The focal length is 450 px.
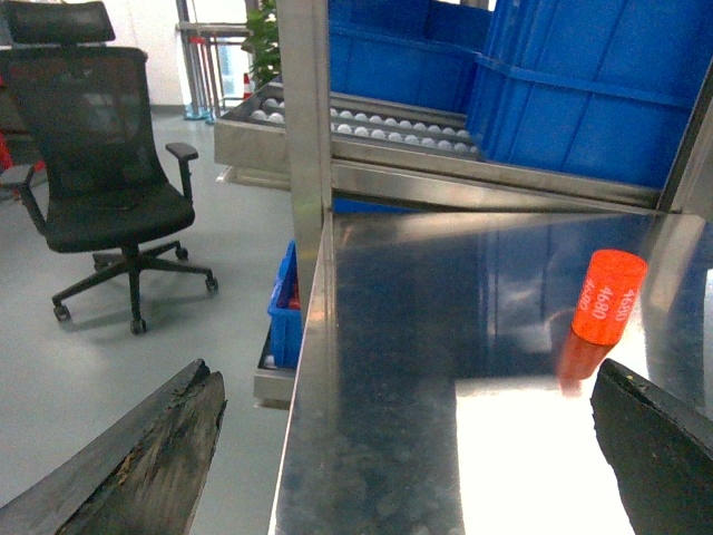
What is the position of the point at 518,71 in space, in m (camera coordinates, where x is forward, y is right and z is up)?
(0.716, 0.248, 0.332)

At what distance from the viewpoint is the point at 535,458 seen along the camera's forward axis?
327 millimetres

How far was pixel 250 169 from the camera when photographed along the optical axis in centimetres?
76.8

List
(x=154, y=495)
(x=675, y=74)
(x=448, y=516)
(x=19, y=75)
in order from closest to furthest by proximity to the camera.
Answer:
(x=154, y=495) → (x=448, y=516) → (x=675, y=74) → (x=19, y=75)

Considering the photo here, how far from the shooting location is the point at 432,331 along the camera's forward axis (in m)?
0.460

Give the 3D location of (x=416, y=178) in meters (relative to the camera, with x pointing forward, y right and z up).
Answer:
(0.720, 0.082, 0.159)

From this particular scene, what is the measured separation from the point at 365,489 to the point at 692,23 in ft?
2.678

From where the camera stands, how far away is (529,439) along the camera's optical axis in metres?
0.342

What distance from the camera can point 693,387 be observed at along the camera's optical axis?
1.291ft

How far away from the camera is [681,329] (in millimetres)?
466

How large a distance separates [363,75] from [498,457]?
3.509 ft

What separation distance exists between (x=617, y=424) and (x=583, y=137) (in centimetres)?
80.6

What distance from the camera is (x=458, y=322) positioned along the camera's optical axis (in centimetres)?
47.3

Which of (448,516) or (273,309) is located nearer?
(448,516)

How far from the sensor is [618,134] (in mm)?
765

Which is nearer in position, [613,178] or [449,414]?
[449,414]

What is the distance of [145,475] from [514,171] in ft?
2.532

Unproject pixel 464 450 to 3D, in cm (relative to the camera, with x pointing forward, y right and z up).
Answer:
(33.2, 7.4, -12.9)

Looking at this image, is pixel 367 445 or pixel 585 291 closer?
pixel 367 445

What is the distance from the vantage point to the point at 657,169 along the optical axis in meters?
0.789

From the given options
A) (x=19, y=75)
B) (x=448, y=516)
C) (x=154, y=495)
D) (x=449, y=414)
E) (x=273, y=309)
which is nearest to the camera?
(x=154, y=495)

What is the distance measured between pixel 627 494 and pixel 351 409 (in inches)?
11.49

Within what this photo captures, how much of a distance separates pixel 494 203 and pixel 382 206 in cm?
19.2
